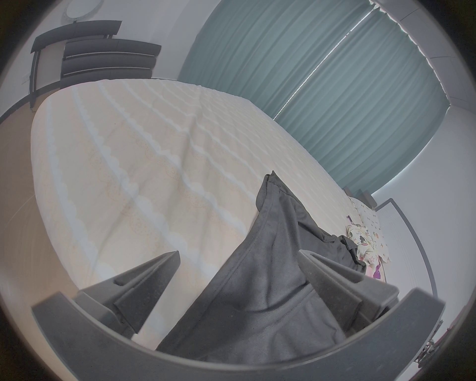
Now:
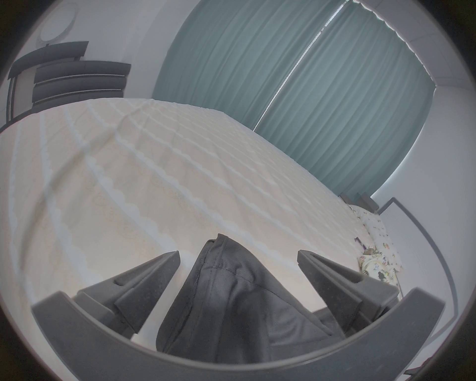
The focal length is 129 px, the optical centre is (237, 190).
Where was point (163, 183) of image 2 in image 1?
[241, 146]
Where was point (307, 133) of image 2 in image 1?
[321, 127]
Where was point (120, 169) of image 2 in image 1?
[219, 135]
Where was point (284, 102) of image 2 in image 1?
[303, 98]
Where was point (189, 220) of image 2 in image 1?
[257, 164]
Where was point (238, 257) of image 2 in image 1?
[280, 182]
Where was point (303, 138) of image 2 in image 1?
[316, 132]
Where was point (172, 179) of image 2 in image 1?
[244, 145]
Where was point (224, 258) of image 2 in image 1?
[275, 180]
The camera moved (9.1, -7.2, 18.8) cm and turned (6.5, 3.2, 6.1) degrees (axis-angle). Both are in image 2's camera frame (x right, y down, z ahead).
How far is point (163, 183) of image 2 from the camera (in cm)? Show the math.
Same point in image 1: (241, 146)
Lens distortion: too large to triangulate
Estimated depth: about 17.3 cm
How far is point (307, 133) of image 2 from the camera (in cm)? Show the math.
Same point in image 1: (321, 127)
Lens distortion: too large to triangulate
Estimated depth: about 118.3 cm
